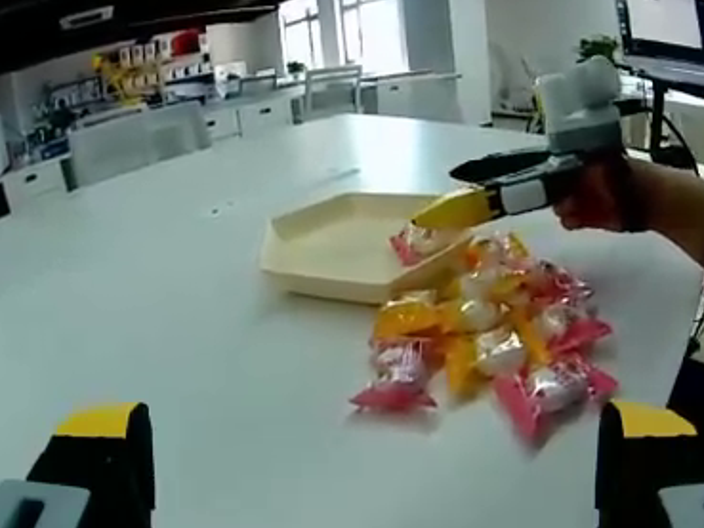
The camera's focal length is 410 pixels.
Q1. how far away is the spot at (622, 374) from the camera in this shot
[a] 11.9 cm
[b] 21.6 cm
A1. b

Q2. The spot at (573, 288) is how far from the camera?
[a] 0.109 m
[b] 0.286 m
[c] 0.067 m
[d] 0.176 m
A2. b

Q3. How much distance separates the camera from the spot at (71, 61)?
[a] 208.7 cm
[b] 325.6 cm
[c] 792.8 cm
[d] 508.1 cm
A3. d

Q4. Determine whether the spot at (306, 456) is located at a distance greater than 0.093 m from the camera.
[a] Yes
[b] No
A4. a

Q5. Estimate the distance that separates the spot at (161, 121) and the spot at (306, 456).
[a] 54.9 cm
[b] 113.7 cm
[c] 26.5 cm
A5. b

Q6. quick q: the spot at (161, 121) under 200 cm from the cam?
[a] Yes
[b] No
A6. a

